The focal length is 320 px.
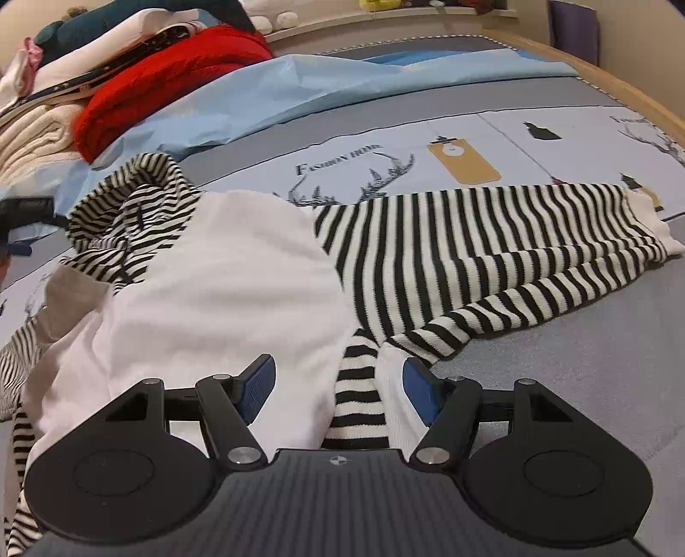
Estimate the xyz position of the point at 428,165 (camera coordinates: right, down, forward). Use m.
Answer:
(0.113, -0.148, 0.368)

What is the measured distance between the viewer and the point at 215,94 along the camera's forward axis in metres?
0.557

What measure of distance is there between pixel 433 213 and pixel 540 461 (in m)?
0.262

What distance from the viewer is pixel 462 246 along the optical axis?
25.2 cm

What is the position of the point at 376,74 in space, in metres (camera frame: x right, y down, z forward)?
(0.085, -0.434, 0.560)

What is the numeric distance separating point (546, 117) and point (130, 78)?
85.3 centimetres

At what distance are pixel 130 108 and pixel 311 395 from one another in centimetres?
75.8

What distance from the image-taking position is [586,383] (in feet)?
0.567

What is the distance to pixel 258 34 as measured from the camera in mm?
673

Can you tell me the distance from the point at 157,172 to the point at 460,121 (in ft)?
1.586

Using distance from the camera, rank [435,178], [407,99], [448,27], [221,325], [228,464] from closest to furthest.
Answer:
[228,464], [221,325], [435,178], [407,99], [448,27]

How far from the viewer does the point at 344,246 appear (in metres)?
0.278

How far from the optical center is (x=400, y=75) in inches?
22.08

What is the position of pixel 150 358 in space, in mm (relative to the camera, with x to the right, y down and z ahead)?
(-155, 60, 237)

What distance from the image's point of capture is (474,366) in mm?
206

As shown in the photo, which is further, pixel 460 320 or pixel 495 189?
pixel 495 189

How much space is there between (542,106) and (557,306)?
0.459 meters

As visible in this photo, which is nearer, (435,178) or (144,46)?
(435,178)

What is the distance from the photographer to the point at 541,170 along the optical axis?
1.052 ft

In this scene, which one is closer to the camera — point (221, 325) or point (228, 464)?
point (228, 464)

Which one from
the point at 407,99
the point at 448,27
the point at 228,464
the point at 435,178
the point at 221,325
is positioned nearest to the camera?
the point at 228,464

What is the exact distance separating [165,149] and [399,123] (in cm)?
47.5

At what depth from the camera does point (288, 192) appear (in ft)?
1.311
